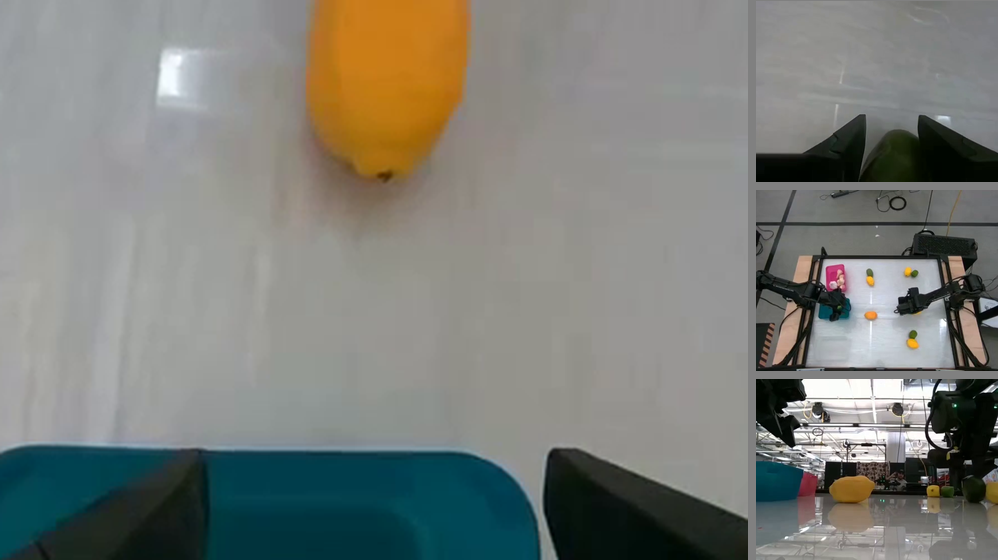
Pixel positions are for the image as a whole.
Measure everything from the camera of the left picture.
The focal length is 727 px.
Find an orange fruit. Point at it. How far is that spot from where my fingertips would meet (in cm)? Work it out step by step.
Where the fingertips would meet: pixel (379, 495), depth ≈ 11.0 cm
Orange fruit: pixel (387, 61), depth ≈ 20.1 cm
Ahead = object depth − fingertip depth = 20.1 − 11.0 = 9.1 cm
Right of the fingertips ≈ 1.1 cm
Down from the fingertips ≈ -10.5 cm
Distance = √(ahead² + right² + down²) = √(9.1² + 1.1² + (-10.5)²) = 13.9 cm
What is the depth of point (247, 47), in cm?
24.8
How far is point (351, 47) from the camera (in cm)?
20.0
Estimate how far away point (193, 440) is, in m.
0.220
